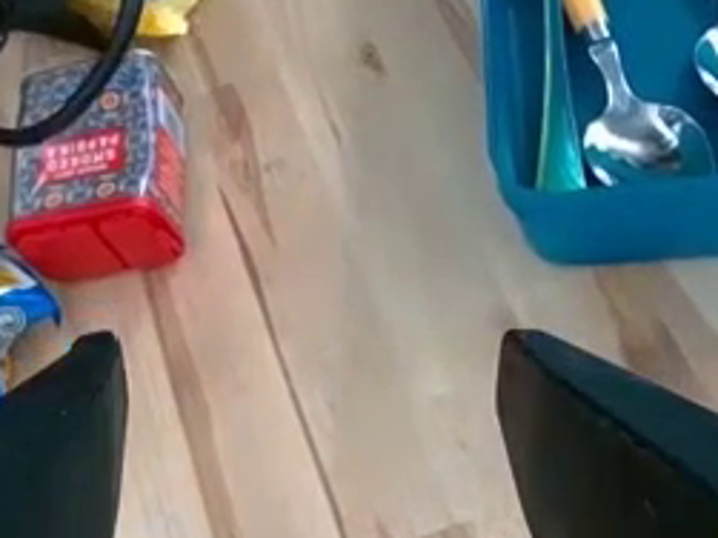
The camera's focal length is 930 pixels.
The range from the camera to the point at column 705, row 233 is 323 mm.
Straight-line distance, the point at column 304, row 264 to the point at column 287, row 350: 37 mm.
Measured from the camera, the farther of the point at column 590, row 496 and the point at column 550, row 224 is the point at column 550, row 224.
